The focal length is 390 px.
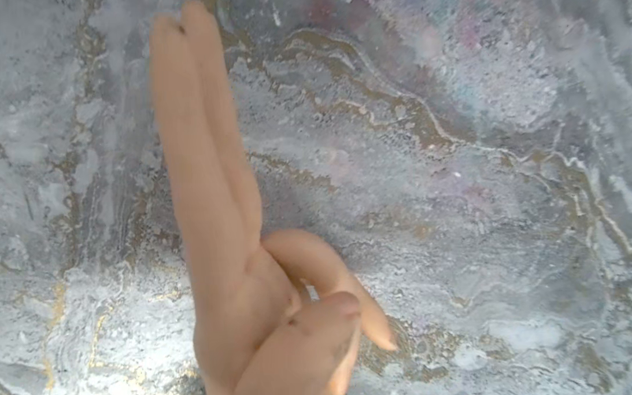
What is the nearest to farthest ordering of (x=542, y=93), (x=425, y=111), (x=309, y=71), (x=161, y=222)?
(x=161, y=222) < (x=309, y=71) < (x=425, y=111) < (x=542, y=93)

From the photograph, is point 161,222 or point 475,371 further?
point 475,371

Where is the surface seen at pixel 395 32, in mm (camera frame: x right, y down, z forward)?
(31, -67, 196)

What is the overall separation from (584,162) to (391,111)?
10.4cm

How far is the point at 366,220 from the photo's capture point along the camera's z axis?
7.59 inches

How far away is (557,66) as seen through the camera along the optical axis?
228 mm

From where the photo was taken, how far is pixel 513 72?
0.22m

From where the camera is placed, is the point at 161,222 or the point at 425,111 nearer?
the point at 161,222

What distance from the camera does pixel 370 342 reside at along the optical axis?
194mm

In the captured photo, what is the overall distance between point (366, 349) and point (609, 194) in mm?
143

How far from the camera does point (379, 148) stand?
0.20 meters

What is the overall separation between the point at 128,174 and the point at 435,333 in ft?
0.53

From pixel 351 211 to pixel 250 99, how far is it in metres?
0.07

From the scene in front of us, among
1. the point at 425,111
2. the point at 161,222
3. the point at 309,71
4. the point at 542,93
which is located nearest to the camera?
the point at 161,222

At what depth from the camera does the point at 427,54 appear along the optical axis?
20.3 centimetres

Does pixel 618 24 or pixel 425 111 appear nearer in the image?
pixel 425 111

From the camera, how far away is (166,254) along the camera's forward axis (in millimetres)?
158

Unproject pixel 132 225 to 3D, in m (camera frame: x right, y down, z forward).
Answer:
(-0.078, 0.010, 0.153)

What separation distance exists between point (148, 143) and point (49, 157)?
0.04 meters

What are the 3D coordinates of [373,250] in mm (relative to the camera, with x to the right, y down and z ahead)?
(24, 24, 194)

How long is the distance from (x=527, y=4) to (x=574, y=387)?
180 millimetres

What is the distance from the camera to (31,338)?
0.14 metres

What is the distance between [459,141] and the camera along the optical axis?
0.21 metres
